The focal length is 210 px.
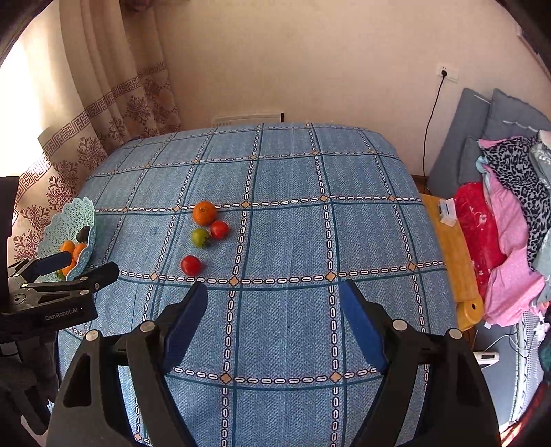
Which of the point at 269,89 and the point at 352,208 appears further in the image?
the point at 269,89

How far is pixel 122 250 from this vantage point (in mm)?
300

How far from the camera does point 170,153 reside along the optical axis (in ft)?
1.482

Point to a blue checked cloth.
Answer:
(362, 241)

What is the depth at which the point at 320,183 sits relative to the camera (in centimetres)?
35.5

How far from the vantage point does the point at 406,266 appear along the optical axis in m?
0.260

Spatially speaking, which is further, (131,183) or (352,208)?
(131,183)

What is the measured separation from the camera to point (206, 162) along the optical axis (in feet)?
1.368

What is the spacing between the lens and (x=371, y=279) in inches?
10.07

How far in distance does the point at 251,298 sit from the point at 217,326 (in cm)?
5.8

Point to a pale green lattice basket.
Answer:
(81, 210)

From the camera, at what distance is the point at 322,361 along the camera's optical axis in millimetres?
206

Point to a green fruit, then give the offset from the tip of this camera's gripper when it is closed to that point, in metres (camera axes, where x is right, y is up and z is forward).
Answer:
[200, 237], offset (-0.105, 0.021, 0.161)

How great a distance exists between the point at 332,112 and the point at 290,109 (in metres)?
0.233

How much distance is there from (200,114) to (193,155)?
0.806 meters

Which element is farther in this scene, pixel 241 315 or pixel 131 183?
pixel 131 183

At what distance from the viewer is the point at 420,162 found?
1201 millimetres

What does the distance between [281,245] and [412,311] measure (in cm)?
20.9

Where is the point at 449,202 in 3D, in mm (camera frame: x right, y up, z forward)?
(902, 126, 806)

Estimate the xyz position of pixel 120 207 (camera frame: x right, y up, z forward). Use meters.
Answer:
(-0.321, 0.041, 0.358)

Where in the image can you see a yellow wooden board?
[451,254]
